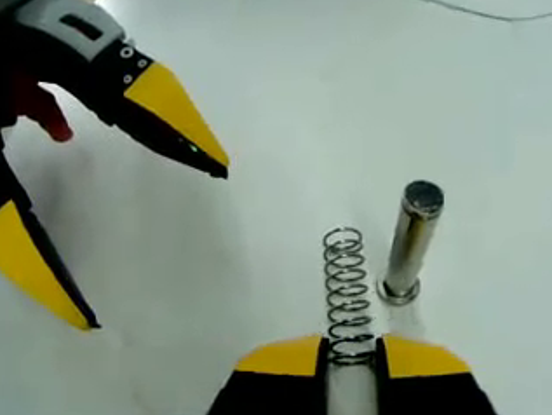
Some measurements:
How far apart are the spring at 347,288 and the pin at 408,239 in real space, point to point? 4.7 centimeters.
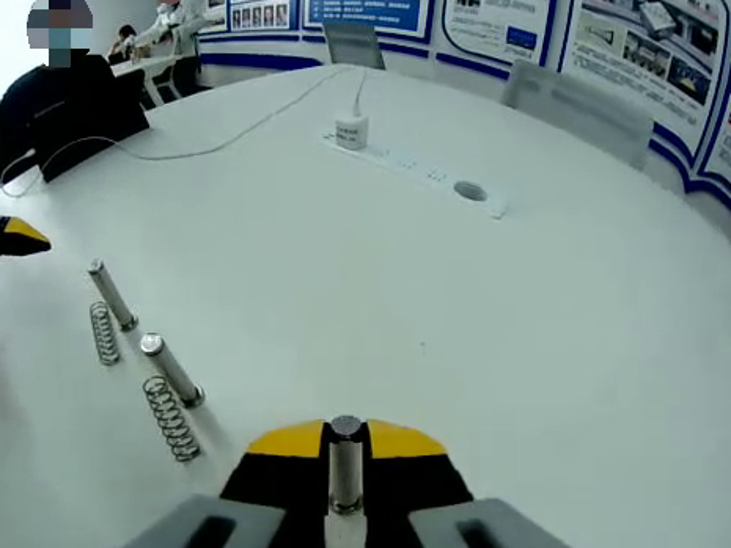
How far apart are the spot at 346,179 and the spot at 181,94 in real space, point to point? 226.9 centimeters.
